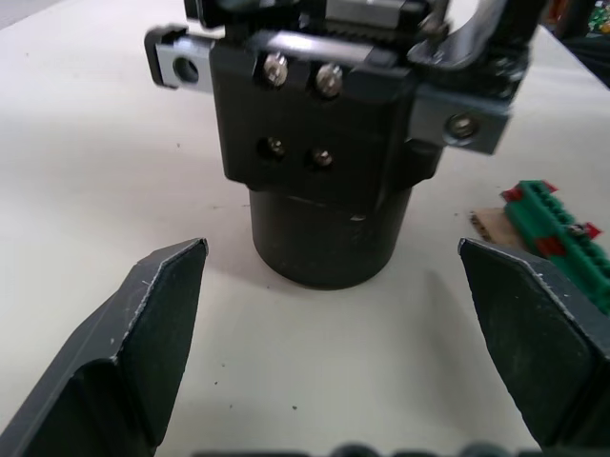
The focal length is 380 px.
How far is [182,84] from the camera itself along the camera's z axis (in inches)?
3.27

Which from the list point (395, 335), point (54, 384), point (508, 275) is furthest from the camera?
point (395, 335)

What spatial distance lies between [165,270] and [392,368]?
0.06 metres

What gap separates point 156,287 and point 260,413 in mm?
38

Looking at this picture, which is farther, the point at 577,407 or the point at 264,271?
the point at 264,271

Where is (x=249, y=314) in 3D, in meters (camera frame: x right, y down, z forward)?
(-0.015, 0.024, 0.104)

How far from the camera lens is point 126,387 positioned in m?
0.06

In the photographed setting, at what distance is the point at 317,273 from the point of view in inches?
4.19

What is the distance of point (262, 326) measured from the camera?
101 millimetres

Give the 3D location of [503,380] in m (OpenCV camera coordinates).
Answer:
(0.042, 0.032, 0.076)

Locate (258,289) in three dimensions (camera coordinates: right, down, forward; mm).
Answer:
(-13, 18, 110)

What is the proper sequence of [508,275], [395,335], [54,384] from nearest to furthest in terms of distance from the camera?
[54,384] < [508,275] < [395,335]

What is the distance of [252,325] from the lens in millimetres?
101

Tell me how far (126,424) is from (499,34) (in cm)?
9.2

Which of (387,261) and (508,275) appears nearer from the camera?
(508,275)

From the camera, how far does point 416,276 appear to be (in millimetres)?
114

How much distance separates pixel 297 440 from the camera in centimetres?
8.1

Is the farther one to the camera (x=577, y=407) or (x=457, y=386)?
(x=457, y=386)

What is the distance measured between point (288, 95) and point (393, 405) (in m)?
0.07

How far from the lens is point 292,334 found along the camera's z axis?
10.0 cm

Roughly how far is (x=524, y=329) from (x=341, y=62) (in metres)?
0.06

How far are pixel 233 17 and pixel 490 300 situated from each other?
8.4 cm

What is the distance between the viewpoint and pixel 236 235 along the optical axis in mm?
125
